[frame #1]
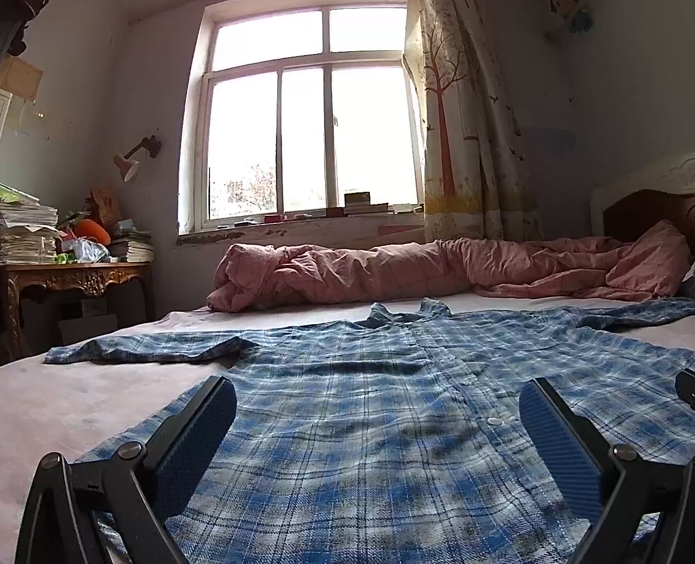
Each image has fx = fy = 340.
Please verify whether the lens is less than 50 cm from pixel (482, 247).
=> no
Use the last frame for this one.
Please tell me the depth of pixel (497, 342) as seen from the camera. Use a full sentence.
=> The distance between the camera and pixel (497, 342) comes out to 52.2 cm.
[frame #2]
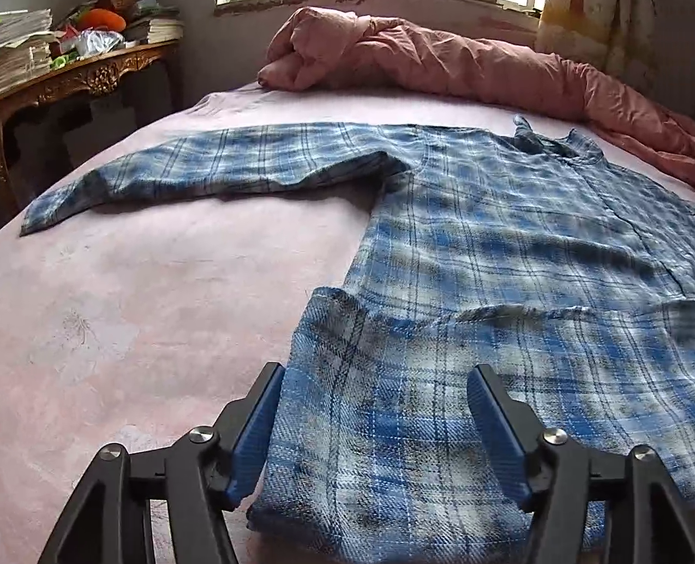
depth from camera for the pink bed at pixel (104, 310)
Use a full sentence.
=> The z-distance from the camera to the pink bed at pixel (104, 310) is 16.6 cm.
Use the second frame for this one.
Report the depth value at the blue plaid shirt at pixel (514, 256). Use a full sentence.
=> The blue plaid shirt at pixel (514, 256) appears at a camera distance of 21.7 cm.
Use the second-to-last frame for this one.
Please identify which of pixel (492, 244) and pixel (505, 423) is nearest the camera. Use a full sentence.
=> Of pixel (492, 244) and pixel (505, 423), the camera is closer to pixel (505, 423).
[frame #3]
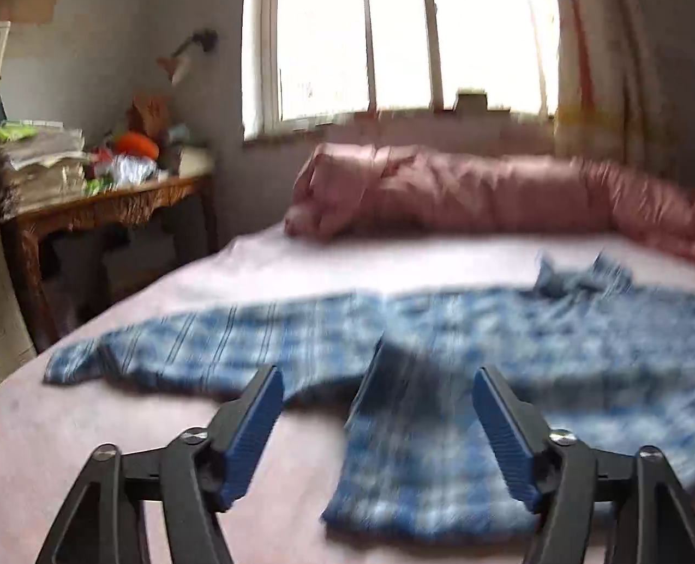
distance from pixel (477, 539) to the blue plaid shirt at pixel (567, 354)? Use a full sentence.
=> The Euclidean distance from pixel (477, 539) to the blue plaid shirt at pixel (567, 354) measures 23.9 cm.
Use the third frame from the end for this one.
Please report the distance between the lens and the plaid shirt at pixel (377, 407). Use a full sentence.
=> The z-distance from the camera to the plaid shirt at pixel (377, 407) is 30.0 cm.
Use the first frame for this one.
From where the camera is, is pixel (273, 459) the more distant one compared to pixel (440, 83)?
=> no
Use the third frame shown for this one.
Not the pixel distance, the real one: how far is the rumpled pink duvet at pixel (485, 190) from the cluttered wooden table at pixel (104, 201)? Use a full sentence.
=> Going straight from the rumpled pink duvet at pixel (485, 190) to the cluttered wooden table at pixel (104, 201) covers 111.2 cm.
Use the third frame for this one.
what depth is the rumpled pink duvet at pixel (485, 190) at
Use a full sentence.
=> The depth at the rumpled pink duvet at pixel (485, 190) is 81.1 cm.
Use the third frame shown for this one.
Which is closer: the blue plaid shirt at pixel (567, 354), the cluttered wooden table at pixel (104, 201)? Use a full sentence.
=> Of the blue plaid shirt at pixel (567, 354) and the cluttered wooden table at pixel (104, 201), the camera is closer to the blue plaid shirt.
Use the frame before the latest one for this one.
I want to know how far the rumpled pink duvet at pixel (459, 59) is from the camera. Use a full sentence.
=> Looking through the camera, the rumpled pink duvet at pixel (459, 59) is about 71.4 cm away.
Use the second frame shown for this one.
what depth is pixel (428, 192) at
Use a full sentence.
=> The estimated depth of pixel (428, 192) from the camera is 27.4 cm.
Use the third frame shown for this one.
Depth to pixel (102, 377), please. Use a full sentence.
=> Relative to the camera, pixel (102, 377) sits at a depth of 29.8 cm.
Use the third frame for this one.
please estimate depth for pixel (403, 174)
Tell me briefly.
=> Along the camera's viewing axis, pixel (403, 174) is 86.3 cm out.
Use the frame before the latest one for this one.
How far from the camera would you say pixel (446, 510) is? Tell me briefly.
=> The photo places pixel (446, 510) at a depth of 9.2 cm.
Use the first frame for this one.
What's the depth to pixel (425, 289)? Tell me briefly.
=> The z-distance from the camera to pixel (425, 289) is 117.6 cm.
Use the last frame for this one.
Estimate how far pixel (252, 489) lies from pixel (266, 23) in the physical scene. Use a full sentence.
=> The direct distance between pixel (266, 23) and pixel (252, 489) works out to 176.8 cm.
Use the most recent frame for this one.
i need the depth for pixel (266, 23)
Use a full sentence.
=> From where the picture was taken, pixel (266, 23) is about 122.8 cm away.
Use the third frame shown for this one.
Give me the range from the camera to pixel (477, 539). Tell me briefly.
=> Pixel (477, 539) appears at a camera distance of 13.5 cm.
